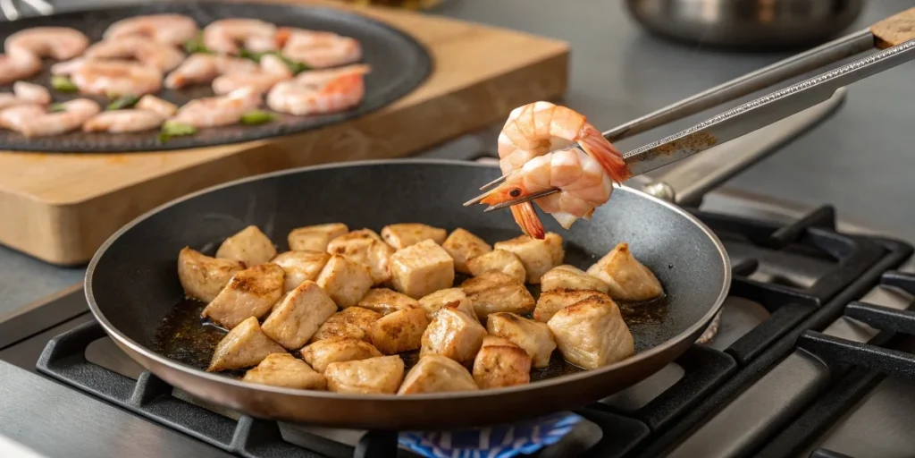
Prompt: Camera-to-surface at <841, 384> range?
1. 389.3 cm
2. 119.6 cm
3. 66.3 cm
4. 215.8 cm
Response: 3.

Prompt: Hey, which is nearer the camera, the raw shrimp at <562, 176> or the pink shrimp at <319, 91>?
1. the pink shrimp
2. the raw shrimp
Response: 2.

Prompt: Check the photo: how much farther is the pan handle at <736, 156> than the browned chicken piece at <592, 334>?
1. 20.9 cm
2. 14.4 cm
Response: 2.

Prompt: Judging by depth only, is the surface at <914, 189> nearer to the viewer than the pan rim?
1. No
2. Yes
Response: 1.

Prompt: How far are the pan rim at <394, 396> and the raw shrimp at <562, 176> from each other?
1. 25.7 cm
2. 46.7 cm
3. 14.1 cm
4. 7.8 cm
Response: 3.

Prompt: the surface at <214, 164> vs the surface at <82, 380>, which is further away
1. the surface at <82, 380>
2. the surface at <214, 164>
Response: 2.

